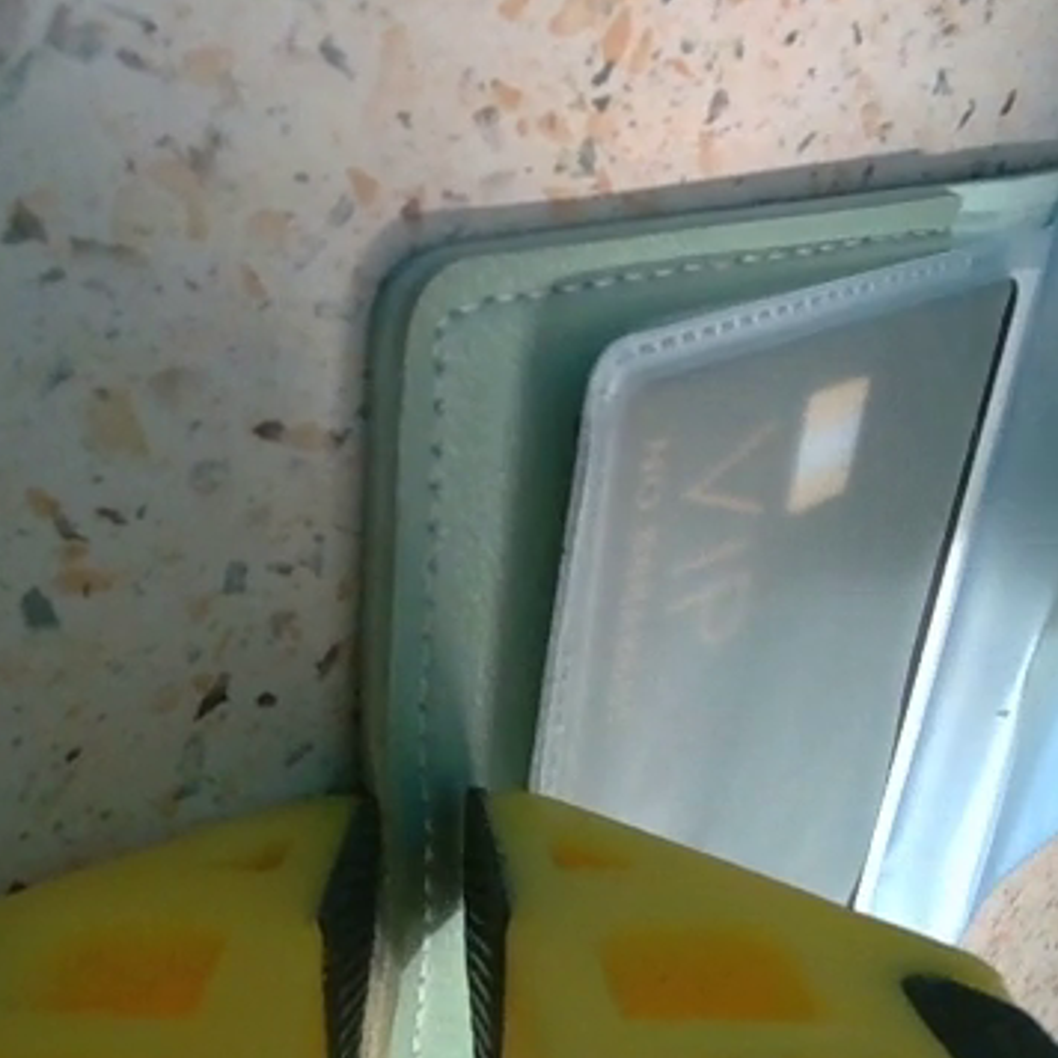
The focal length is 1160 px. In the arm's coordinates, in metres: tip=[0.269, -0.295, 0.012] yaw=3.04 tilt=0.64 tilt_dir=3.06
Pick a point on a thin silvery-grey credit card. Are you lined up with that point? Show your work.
Thin silvery-grey credit card: pixel (777, 447)
Spot straight below the gripper: (413, 848)
Error right in the picture ≈ 0.036 m
Error up in the picture ≈ 0.027 m
Picture right, in the arm's axes = (cos(yaw), sin(yaw)) = (cos(3.04), sin(3.04)) = (-0.995, 0.101)
Picture up, in the arm's axes = (-sin(yaw), cos(yaw)) = (-0.101, -0.995)
Move = error right × picture right + error up × picture up = 0.036 × (-0.995, 0.101) + 0.027 × (-0.101, -0.995) = (-0.039, -0.023) m
New position = tip + move = (0.269, -0.295) + (-0.039, -0.023) = (0.230, -0.318) m
Distance to move = √((-0.039)² + (-0.023)²) = 0.045 m
Lined up (within 0.02 m)? 0.045 ≥ 0.02, so no
